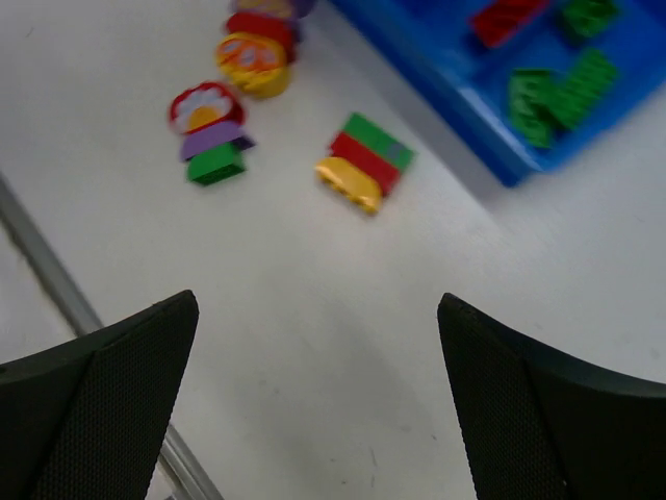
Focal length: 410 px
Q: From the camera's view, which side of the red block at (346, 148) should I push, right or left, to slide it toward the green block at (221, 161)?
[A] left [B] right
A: [B]
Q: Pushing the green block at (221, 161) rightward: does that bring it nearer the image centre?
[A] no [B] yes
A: [B]
